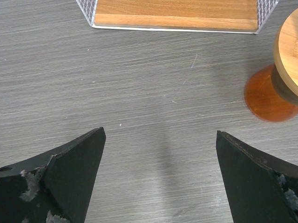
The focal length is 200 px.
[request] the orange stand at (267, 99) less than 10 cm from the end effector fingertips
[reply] no
